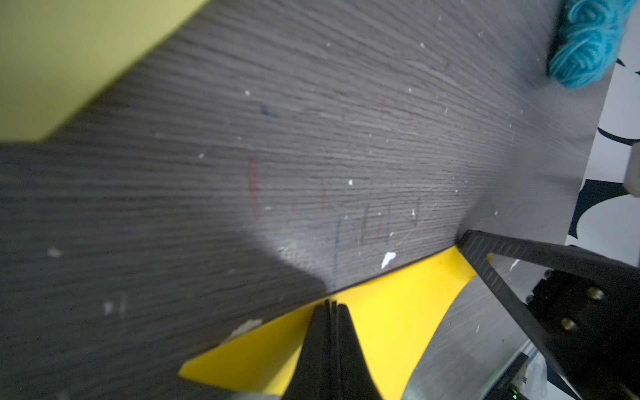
Input: Relative to the surface at (564, 303), how far back does the blue yarn ball located at (585, 45) sit?
Output: ~1.8in
Input: Estimate how far from the lens the surface at (546, 253) is.
Output: ~5.0in
Input: How distant is the surface at (564, 303) from the blue yarn ball located at (585, 45)?
Output: ~7.3in
Input: 4in — is the surface at (315, 56) closer than that to the camera?
Output: yes
Input: Which is the more faraway one, the surface at (298, 299) or the surface at (155, 128)?
Output: the surface at (298, 299)
Input: I'd like the distance from the camera to the surface at (293, 66).
Output: ~2.8in
Input: For this image, determine the depth of the surface at (170, 259).
Output: ~2.4in
Input: Next, the distance between the surface at (170, 259) and the surface at (298, 299).
Output: ~1.9in
